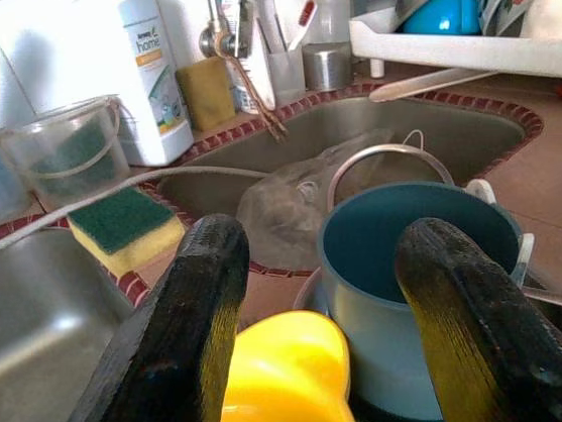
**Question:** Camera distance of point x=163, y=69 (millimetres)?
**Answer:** 483 mm

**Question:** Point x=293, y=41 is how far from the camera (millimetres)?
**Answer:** 641 mm

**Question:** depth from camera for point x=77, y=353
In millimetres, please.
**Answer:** 482 mm

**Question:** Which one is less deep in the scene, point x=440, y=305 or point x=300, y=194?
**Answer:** point x=440, y=305

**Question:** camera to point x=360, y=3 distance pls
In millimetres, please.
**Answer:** 666 mm

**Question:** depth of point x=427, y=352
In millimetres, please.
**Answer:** 89 mm

